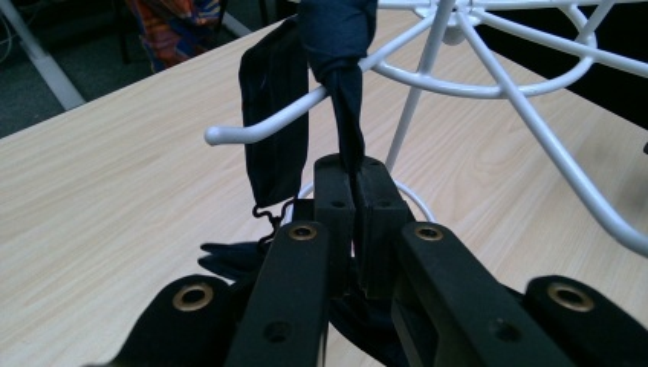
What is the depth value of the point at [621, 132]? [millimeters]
About 410mm.
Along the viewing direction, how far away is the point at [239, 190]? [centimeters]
About 30.7cm.
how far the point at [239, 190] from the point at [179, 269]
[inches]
About 3.4in.
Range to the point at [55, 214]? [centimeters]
About 27.7cm.
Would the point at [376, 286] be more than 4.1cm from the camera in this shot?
Yes.
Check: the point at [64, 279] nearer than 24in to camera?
Yes.
